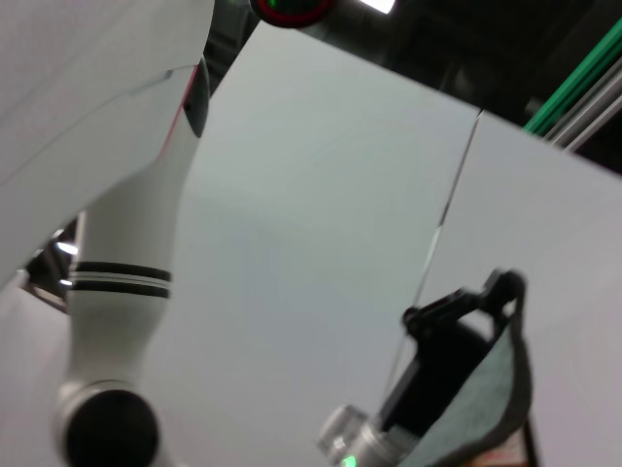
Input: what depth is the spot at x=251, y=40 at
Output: 92 centimeters
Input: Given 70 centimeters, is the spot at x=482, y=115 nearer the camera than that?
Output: no
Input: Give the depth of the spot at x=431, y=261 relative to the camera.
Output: 81 centimeters
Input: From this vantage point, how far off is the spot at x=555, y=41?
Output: 261 centimeters
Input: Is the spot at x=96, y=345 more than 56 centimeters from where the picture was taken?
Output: no
